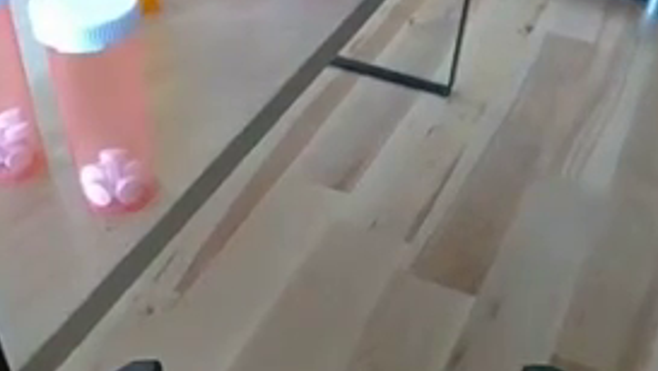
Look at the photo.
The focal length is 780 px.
Question: Need to know if the point at [336, 181] is further from the camera than the point at [615, 10]. Answer in JSON.
Answer: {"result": false}

Question: Camera distance of the point at [30, 222]? Give it in centimeters. Round it. Answer in JSON.
Answer: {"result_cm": 22}

Question: Which is nearer to the camera, would you say: the point at [545, 143] or the point at [138, 193]? Answer in JSON.
Answer: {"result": "point at [138, 193]"}

Question: What distance is the point at [598, 71] from the camera at? Give it in centimeters. Round it. Answer in JSON.
Answer: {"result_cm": 57}

Question: What's the range from the camera to the point at [37, 331]? Give it in centimeters. Round it. Answer in JSON.
Answer: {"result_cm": 19}

Question: How far is the point at [138, 193] away from the point at [336, 181]? Give it in centimeters. Round it. Answer in JSON.
Answer: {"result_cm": 25}

